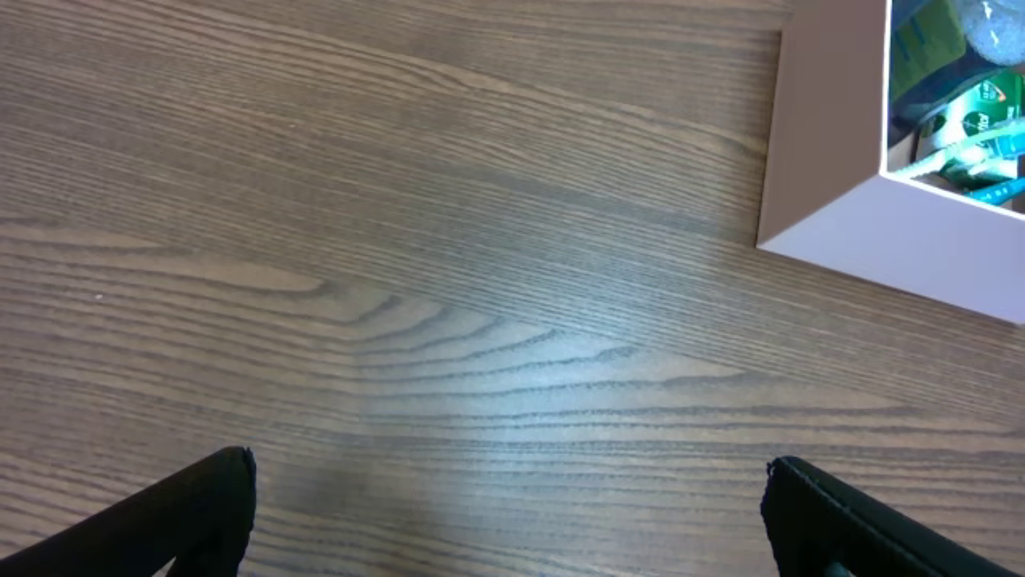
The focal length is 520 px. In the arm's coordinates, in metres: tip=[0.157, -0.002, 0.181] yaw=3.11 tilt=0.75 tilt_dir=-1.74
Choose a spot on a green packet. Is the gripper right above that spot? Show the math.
Green packet: pixel (987, 104)
Spot straight below the gripper: (463, 452)
Error right in the image ≈ 0.345 m
Error up in the image ≈ 0.230 m
Image right, in the arm's axes = (cos(yaw), sin(yaw)) = (cos(3.11), sin(3.11)) = (-1.000, 0.032)
Image up, in the arm's axes = (-sin(yaw), cos(yaw)) = (-0.032, -1.000)
Move = error right × image right + error up × image up = 0.345 × (-1.000, 0.032) + 0.230 × (-0.032, -1.000) = (-0.352, -0.219) m
Goal = tip + move = (0.157, -0.002) + (-0.352, -0.219) = (-0.195, -0.221) m
Distance to move = √((-0.352)² + (-0.219)²) = 0.415 m
Lined up (within 0.02 m)? 0.415 ≥ 0.02, so no
